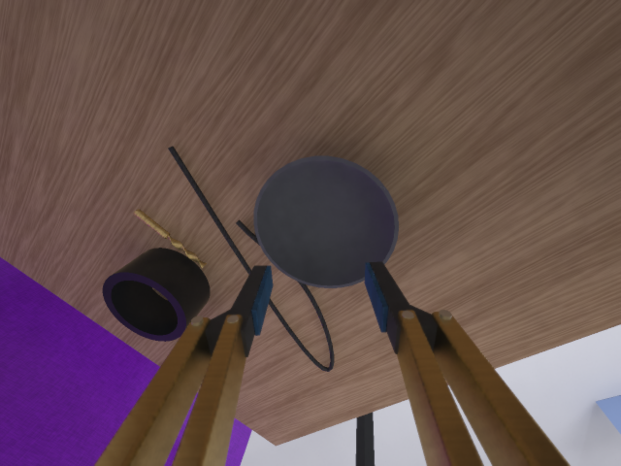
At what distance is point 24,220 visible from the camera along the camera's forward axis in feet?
1.020

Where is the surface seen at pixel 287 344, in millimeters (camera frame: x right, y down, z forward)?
(-29, 142, 326)

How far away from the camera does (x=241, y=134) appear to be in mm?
216

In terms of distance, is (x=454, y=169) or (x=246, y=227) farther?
(x=246, y=227)

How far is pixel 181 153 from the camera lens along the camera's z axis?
23.4 cm

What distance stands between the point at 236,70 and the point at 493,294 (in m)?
0.298

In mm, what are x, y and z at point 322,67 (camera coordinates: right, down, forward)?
(9, -119, 184)

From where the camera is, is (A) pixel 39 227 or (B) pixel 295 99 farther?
(A) pixel 39 227

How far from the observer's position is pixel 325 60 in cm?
18.2

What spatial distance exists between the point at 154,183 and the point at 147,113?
2.57 inches

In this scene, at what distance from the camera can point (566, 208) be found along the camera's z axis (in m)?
0.197

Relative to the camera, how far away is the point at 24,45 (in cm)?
21.5

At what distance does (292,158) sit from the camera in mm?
218

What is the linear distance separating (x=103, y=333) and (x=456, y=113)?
0.644 m

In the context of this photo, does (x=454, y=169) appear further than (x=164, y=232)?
No

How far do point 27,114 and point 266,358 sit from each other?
0.369m

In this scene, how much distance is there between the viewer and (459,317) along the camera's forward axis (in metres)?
0.261
